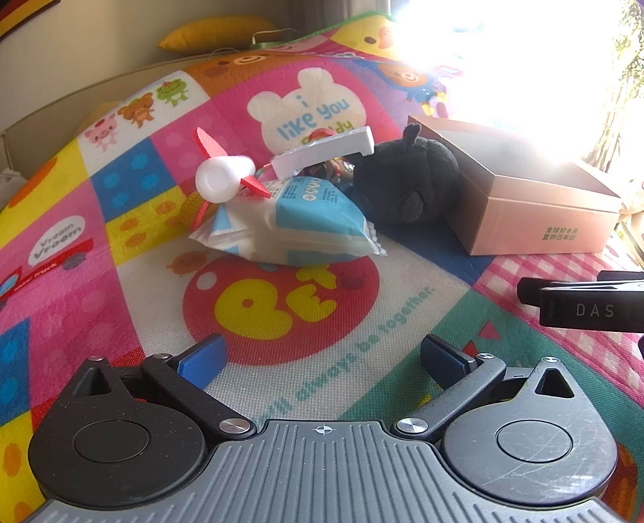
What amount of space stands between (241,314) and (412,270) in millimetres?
114

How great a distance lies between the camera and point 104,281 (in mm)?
188

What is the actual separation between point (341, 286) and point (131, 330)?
0.134 metres

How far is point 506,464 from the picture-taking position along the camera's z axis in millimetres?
41

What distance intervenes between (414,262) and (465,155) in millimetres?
94

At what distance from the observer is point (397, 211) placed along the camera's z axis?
0.673 ft

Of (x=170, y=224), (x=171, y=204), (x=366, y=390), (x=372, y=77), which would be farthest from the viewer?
(x=372, y=77)

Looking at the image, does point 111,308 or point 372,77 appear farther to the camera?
point 372,77

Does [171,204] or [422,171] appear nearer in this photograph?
[422,171]

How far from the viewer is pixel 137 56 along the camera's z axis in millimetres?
772

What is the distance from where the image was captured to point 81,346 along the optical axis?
138 millimetres

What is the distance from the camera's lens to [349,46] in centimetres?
53.9

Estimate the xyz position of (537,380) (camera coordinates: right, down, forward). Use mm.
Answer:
(65, 35, 69)

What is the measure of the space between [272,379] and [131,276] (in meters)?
0.139

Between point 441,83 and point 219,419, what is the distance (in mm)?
520

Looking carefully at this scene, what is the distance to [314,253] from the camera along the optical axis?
18.3 cm

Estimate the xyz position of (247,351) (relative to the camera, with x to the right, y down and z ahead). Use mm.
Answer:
(-38, 43, 146)

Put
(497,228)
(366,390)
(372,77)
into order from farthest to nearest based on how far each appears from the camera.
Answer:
(372,77) → (497,228) → (366,390)

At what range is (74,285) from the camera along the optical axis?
7.21 inches

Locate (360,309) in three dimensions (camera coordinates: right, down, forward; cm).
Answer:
(2.2, 2.5, 17.1)

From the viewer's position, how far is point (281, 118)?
1.131 ft

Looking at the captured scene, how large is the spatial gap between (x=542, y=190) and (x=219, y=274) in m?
0.243

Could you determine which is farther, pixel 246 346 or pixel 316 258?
pixel 316 258
